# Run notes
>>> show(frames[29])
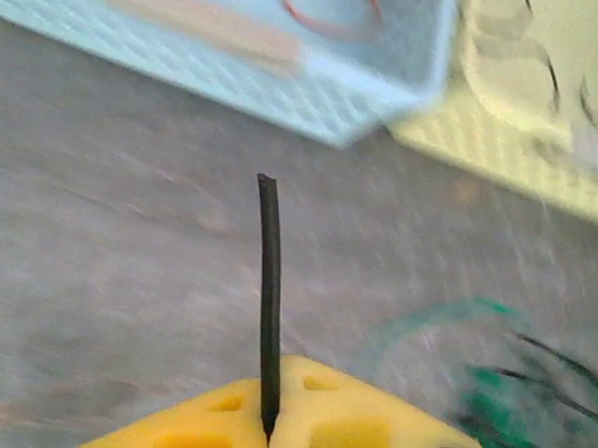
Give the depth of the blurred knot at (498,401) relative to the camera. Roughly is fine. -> about 31 centimetres
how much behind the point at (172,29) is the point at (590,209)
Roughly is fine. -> about 14 centimetres
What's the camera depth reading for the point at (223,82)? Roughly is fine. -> about 26 centimetres
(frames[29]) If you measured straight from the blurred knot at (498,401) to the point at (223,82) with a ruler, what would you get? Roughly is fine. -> about 23 centimetres
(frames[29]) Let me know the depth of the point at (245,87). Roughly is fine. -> about 26 centimetres
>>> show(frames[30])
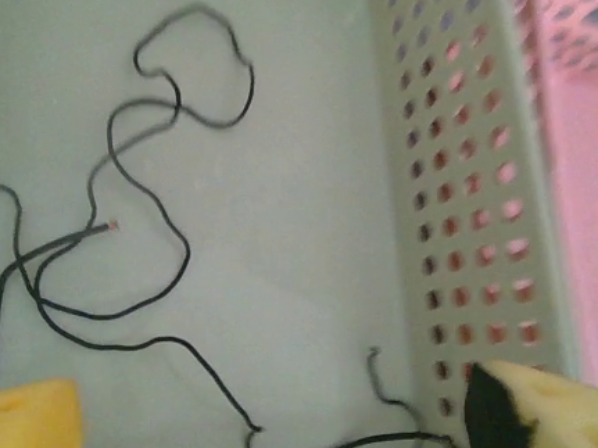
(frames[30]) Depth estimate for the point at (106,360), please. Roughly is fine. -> about 20 centimetres
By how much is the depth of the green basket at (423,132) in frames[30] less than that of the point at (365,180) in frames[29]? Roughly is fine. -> 6 centimetres
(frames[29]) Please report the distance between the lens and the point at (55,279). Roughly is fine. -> about 24 centimetres
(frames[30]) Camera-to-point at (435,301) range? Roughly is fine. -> about 25 centimetres
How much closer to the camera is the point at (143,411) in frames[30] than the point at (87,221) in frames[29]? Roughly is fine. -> 4 centimetres
